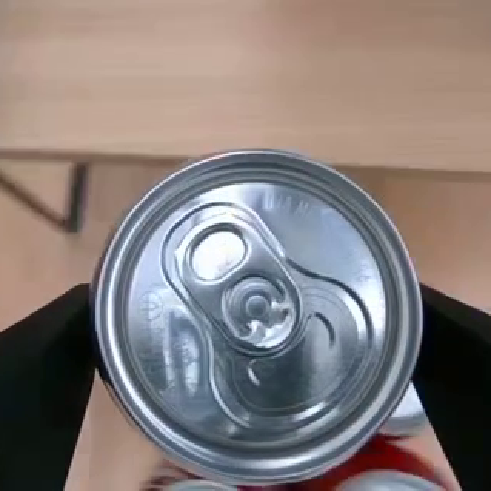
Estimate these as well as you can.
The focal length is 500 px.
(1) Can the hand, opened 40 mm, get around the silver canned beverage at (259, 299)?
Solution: no
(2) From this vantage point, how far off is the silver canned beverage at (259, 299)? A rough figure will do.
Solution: about 91 mm
